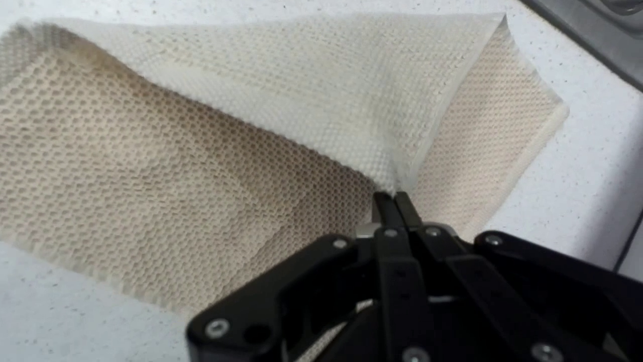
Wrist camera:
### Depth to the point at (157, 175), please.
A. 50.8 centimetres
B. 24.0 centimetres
B. 24.0 centimetres

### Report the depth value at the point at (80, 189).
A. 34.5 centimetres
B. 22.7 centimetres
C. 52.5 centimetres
B. 22.7 centimetres

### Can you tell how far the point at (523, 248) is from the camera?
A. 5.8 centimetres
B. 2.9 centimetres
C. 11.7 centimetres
C. 11.7 centimetres

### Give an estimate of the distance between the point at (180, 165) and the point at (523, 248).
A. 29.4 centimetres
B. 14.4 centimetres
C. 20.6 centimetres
C. 20.6 centimetres

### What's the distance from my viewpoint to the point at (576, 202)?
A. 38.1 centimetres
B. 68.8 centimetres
A. 38.1 centimetres

